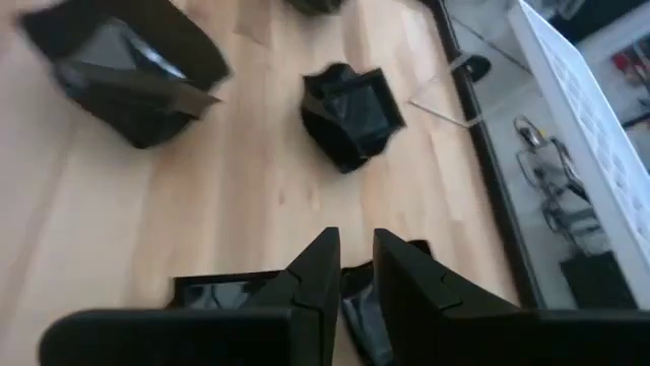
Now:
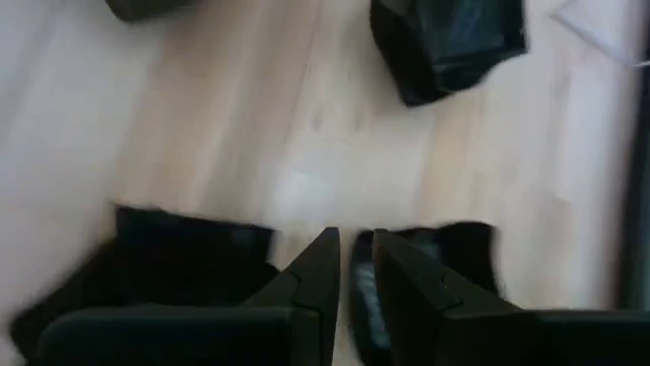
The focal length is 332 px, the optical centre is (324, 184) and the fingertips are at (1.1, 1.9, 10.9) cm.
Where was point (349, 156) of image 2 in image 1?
[311, 218]
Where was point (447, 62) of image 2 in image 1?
[362, 139]
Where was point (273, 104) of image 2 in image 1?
[248, 190]
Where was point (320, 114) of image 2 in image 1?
[282, 192]
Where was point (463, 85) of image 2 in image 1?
[375, 152]
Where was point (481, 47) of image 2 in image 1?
[377, 127]
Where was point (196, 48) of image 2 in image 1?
[182, 158]
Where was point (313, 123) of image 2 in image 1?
[279, 200]
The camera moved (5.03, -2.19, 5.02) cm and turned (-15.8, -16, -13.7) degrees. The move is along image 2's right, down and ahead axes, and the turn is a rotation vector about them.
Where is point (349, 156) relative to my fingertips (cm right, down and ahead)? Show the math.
Same point in image 1: (311, 218)
Lens distortion: small
Without the rotation = (311, 218) rotated by (15.8, 16, 13.7) degrees = (409, 133)
Disparity in x = 409 - 349 = 60 px
Pixels from centre = 409 - 324 = 85 px
Depth = (focal length * move right - pixels from centre * move ahead) / disparity = (332 * 5.03 - 85 * 5.02) / 60 = (1669.96 - 426.7) / 60 = 1243.26 / 60 = 20.7 cm
Right of the camera = (x - centre x) * depth / focal length = (349 - 324) * 20.7 / 332 = 1.6 cm
Down from the camera = (y - centre y) * depth / focal length = (156 - 184) * 20.7 / 332 = -1.7 cm
From the fingertips = (right, down, depth) - fingertips = (1.6, -1.7, 20.7) - (1.1, 1.9, 10.9) = (0.5, -3.6, 9.8) cm
Between the fingers? no
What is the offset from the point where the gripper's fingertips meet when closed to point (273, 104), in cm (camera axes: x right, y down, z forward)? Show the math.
Same point in image 1: (248, 190)
Lens distortion: small
Without the rotation = (248, 190) rotated by (15.8, 16, 13.7) degrees = (353, 90)
Disparity in x = 353 - 273 = 80 px
Pixels from centre = 353 - 324 = 29 px
Depth = (focal length * move right - pixels from centre * move ahead) / disparity = (332 * 5.03 - 29 * 5.02) / 80 = (1669.96 - 145.58) / 80 = 1524.38 / 80 = 19.1 cm
Right of the camera = (x - centre x) * depth / focal length = (273 - 324) * 19.1 / 332 = -2.9 cm
Down from the camera = (y - centre y) * depth / focal length = (104 - 184) * 19.1 / 332 = -4.6 cm
From the fingertips = (right, down, depth) - fingertips = (-2.9, -4.6, 19.1) - (1.1, 1.9, 10.9) = (-4.0, -6.5, 8.2) cm
Between the fingers? no
